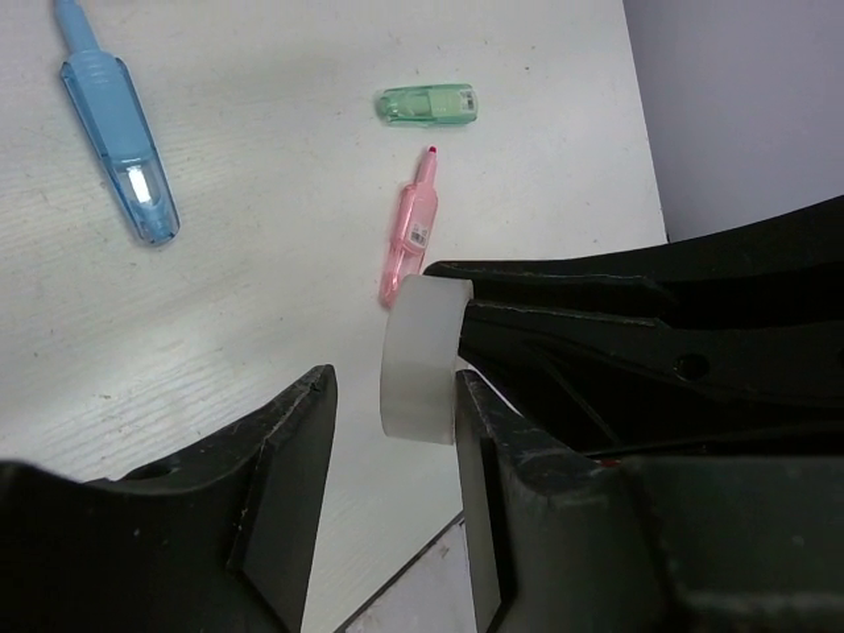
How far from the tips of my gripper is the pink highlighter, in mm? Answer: Approximately 222 millimeters
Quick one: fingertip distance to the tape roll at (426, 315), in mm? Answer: Approximately 21 millimeters
